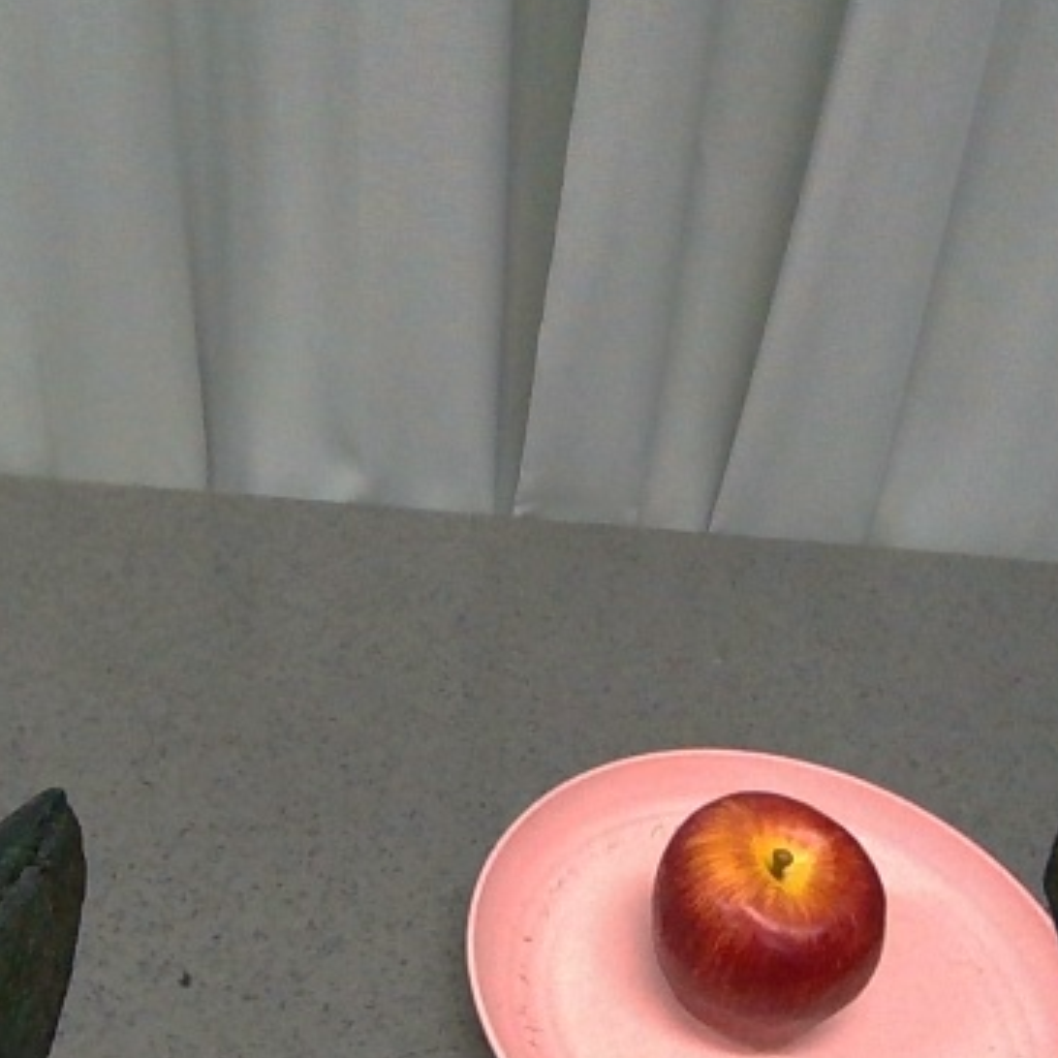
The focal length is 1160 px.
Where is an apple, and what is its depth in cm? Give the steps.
Position in the image: (762, 893)
Opposite edges: (711, 1027), (819, 811)
Size in pixels = sqrt((819 - 711)**2 + (1027 - 811)**2) = 241 px
Actual size ~ 8.3 cm
Distance = focal length * actual size / size in pixels = 1160 * 8.3 / 241 = 40.0 cm
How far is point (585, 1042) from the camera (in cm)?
40.8
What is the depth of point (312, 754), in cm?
54.3
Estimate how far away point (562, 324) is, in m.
0.670
